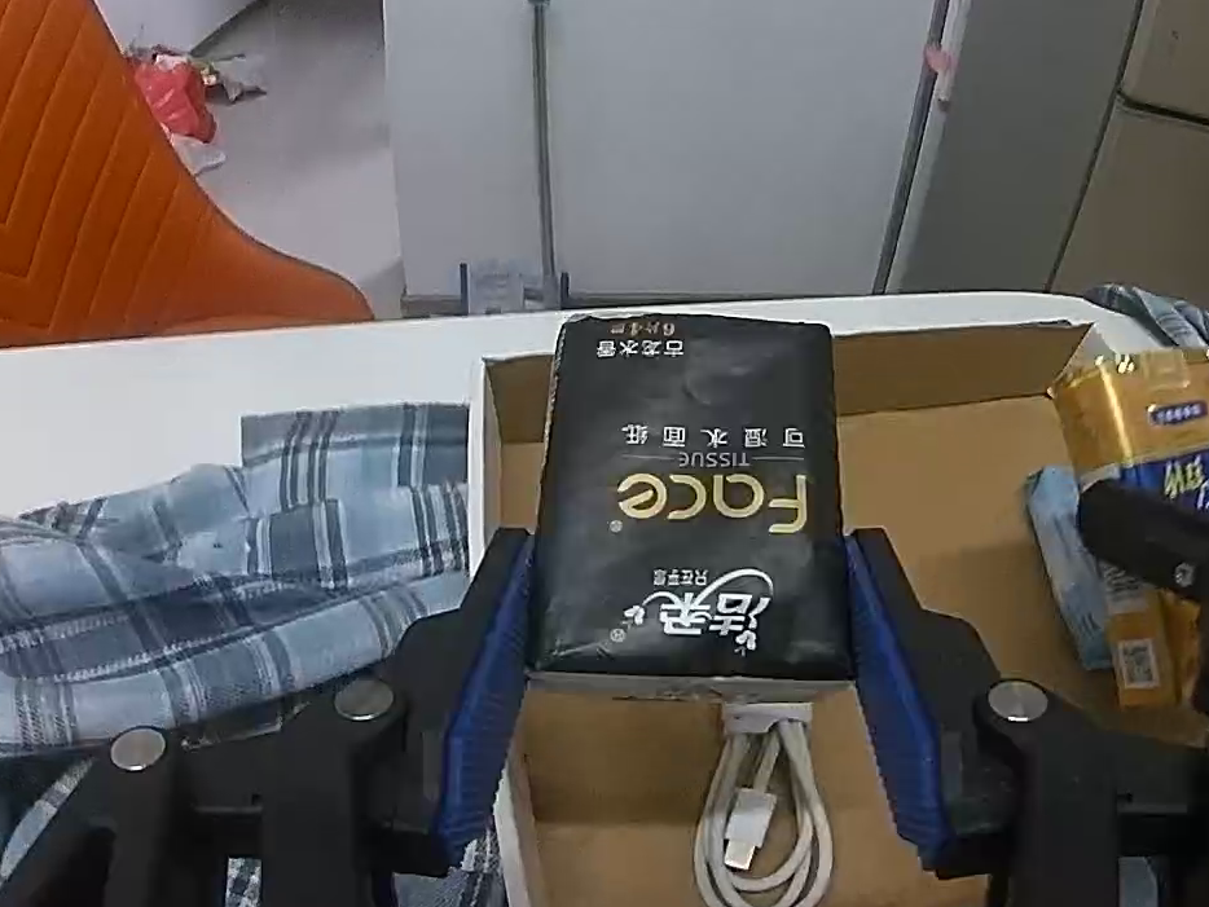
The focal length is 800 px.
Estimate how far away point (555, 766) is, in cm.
18.5
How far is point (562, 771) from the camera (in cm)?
18.4
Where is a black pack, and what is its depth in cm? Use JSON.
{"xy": [687, 506], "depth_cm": 11.6}
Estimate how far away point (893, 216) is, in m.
1.077
